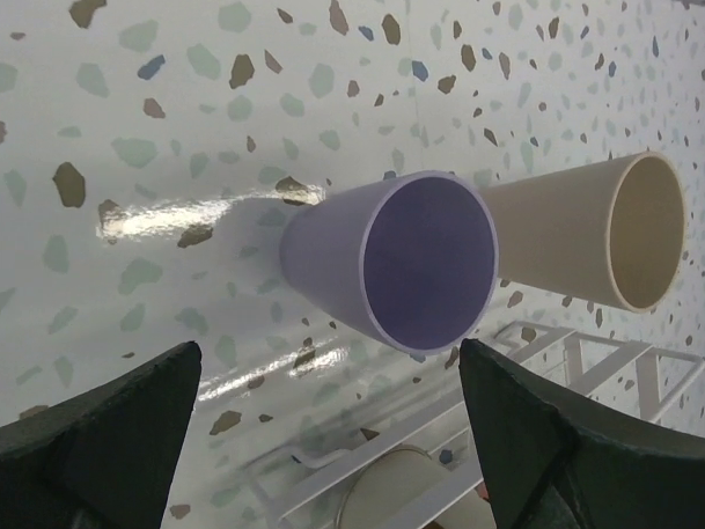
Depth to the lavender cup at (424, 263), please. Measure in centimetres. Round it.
24 centimetres
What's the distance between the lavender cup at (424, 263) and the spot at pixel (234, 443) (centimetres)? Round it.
15 centimetres
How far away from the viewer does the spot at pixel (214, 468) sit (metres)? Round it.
0.25 metres
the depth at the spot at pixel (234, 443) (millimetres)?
259 millimetres
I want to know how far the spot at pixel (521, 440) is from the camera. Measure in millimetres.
95 millimetres
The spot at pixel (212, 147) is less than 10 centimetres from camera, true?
no
